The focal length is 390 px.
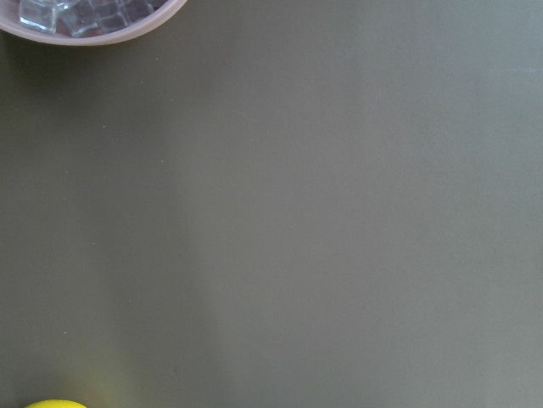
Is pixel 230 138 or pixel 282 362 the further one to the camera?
pixel 282 362

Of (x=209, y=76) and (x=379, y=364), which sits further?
(x=379, y=364)

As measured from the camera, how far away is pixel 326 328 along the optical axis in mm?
392

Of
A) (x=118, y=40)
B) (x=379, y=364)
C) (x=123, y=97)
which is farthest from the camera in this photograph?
(x=379, y=364)

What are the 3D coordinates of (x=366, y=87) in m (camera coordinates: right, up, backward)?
(0.084, 0.102, -0.350)

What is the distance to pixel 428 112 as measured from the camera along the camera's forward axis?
0.36 m

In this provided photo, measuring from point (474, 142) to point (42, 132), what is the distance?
0.39 metres

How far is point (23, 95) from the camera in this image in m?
0.34

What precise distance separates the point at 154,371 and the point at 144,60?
0.29 m

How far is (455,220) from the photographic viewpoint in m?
0.38

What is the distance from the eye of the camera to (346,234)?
37.4cm

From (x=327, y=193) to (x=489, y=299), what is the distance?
20.0 centimetres

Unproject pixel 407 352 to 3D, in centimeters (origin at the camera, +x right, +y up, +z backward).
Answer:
(13.8, -15.3, -40.1)

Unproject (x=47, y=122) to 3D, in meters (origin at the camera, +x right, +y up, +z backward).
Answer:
(-0.197, 0.070, -0.343)

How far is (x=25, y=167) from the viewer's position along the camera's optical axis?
350 millimetres

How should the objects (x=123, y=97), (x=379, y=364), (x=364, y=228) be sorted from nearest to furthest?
(x=123, y=97), (x=364, y=228), (x=379, y=364)

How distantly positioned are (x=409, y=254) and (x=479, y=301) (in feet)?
0.30

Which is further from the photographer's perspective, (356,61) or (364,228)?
(364,228)

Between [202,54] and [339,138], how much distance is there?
141 millimetres

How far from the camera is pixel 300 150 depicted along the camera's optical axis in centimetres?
35.8

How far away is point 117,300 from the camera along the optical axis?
377 mm

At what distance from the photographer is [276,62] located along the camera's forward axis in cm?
34.3

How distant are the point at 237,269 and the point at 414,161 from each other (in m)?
0.19
